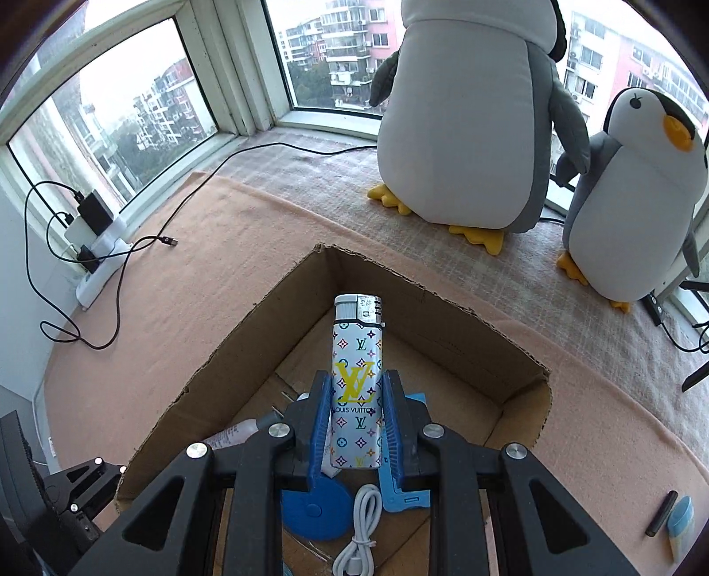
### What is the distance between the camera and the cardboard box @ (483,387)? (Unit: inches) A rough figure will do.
Approx. 7 in

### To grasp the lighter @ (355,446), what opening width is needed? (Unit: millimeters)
Approx. 20 mm

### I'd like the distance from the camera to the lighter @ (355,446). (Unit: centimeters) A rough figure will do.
Approx. 10 cm

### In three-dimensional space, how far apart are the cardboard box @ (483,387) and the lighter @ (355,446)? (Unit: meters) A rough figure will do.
Approx. 0.11 m

